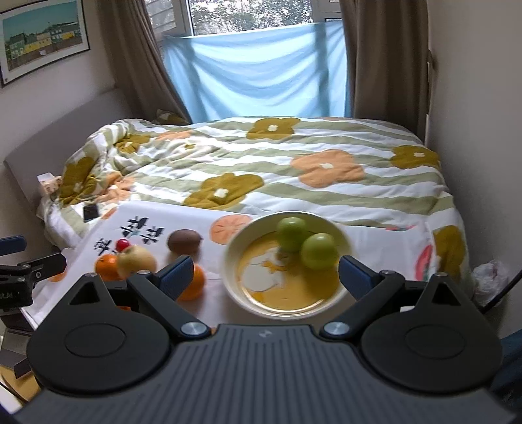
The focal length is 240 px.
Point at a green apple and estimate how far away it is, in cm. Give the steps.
Pixel: (319, 253)
Edges: (300, 256), (336, 247)
Apparent size = √((336 - 300)² + (256 - 247)²) = 37 px
Real size ≈ 5.3 cm
Depth = focal length · real size / apparent size = 240 · 5.3 / 37 = 34.4 cm
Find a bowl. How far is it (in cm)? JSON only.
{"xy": [261, 225], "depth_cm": 42.1}
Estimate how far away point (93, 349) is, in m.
0.040
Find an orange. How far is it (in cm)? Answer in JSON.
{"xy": [106, 264], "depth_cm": 36.0}
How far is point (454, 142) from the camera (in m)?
0.864
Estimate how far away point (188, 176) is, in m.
1.040
